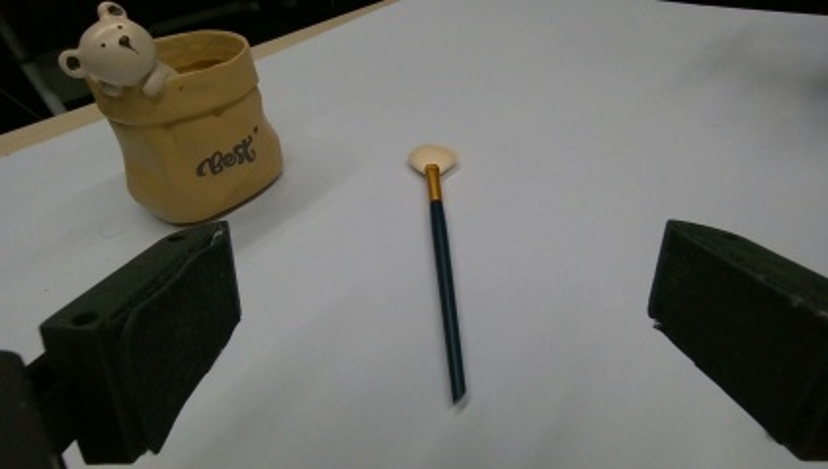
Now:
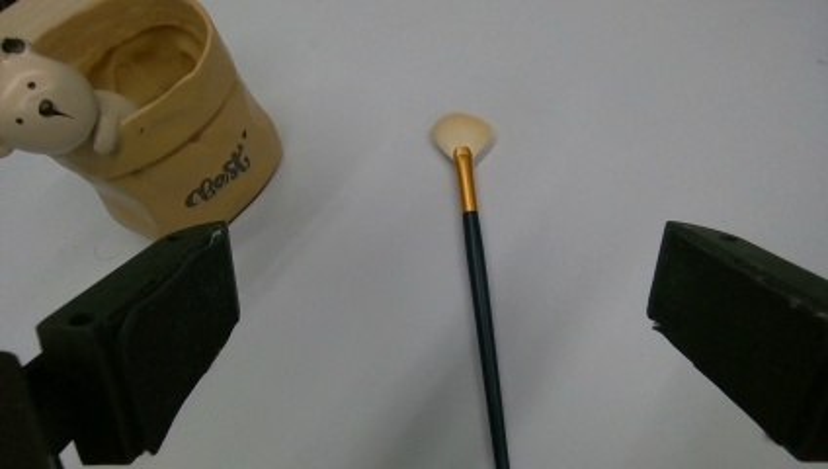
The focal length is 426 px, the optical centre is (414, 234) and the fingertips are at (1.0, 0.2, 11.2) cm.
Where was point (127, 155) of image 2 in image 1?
[165, 105]
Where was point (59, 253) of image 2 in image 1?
[67, 233]
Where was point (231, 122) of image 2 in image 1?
[247, 114]
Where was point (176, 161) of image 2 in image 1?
[199, 126]
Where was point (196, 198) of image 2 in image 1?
[206, 168]
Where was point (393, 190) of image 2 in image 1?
[371, 193]
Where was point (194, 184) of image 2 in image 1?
[207, 153]
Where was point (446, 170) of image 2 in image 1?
[418, 184]
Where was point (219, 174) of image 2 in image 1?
[229, 153]
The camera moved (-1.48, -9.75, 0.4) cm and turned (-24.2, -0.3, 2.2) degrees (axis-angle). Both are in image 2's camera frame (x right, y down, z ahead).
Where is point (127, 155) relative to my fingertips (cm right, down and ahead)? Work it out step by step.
Match in image 1: (165, 105)
Lens distortion: small
Without the rotation = (165, 105) rotated by (24.2, 0.3, -2.2) degrees = (94, -122)
Parallax in y = -122 - 155 = -277 px
Pixels from centre = -122 - 234 = -356 px
Depth = (focal length * move down - pixels from centre * move ahead) / parallax = (426 * (-9.75) - (-356) * 0.4) / (-277) = (-4153.5 - (-142.4)) / (-277) = -4011.1 / (-277) = 14.5 cm
Right of the camera = (x - centre x) * depth / focal length = (127 - 414) * 14.5 / 426 = -9.8 cm
Down from the camera = (y - centre y) * depth / focal length = (155 - 234) * 14.5 / 426 = -2.7 cm
From the fingertips = (right, down, depth) - fingertips = (-9.8, -2.7, 14.5) - (1.0, 0.2, 11.2) = (-10.8, -2.9, 3.3) cm
Would the fingertips close on that exact spot? no
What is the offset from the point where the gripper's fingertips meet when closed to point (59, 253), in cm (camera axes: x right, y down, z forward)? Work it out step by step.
Match in image 1: (67, 233)
Lens distortion: small
Without the rotation = (67, 233) rotated by (24.2, 0.3, -2.2) degrees = (36, 57)
Parallax in y = 57 - 253 = -196 px
Pixels from centre = 57 - 234 = -177 px
Depth = (focal length * move down - pixels from centre * move ahead) / parallax = (426 * (-9.75) - (-177) * 0.4) / (-196) = (-4153.5 - (-70.8)) / (-196) = -4082.7 / (-196) = 20.8 cm
Right of the camera ≈ -17.6 cm
Down from the camera ≈ 0.9 cm
From the fingertips = (right, down, depth) - fingertips = (-17.6, 0.9, 20.8) - (1.0, 0.2, 11.2) = (-18.6, 0.7, 9.6) cm
Would the fingertips close on that exact spot? no
